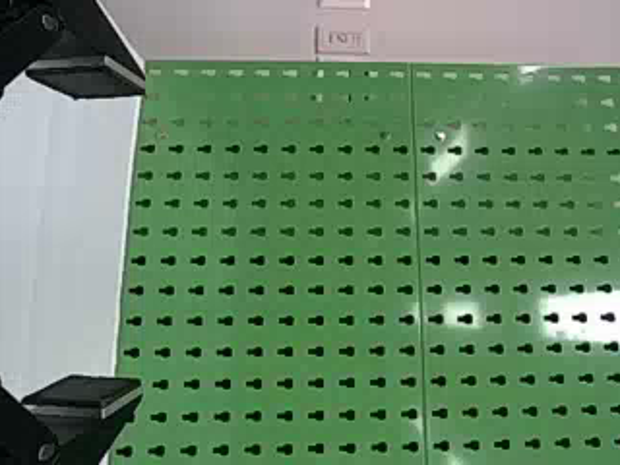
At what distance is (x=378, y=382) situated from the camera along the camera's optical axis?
0.635 meters

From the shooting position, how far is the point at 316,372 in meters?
0.623

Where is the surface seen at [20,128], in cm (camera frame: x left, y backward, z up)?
(30.9, -46.7, 11.1)

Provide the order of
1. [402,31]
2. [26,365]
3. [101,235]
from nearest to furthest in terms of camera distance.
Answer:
1. [26,365]
2. [101,235]
3. [402,31]

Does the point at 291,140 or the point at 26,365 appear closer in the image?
the point at 26,365

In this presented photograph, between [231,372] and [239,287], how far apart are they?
12.6 centimetres

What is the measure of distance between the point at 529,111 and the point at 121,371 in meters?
0.781

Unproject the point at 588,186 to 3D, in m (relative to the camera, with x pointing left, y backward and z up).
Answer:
(-0.466, -0.667, 0.076)

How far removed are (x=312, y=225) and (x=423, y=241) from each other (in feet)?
0.583

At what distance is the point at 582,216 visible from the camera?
2.158ft

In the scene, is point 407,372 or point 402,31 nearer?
point 407,372

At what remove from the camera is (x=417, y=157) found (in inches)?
26.98

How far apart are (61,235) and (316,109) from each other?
420 mm

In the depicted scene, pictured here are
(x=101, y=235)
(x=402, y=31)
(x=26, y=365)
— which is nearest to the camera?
(x=26, y=365)

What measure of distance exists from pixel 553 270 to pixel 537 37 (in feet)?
1.844

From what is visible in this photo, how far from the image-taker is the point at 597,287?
2.081ft

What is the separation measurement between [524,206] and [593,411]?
1.094ft

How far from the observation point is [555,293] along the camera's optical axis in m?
0.635

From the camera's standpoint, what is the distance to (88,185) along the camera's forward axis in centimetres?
57.9

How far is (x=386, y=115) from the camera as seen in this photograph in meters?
0.703

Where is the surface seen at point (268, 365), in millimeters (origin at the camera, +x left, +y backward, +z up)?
(61, -628, -198)

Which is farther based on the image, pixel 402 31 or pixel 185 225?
pixel 402 31

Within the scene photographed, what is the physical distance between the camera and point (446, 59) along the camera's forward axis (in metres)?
0.896
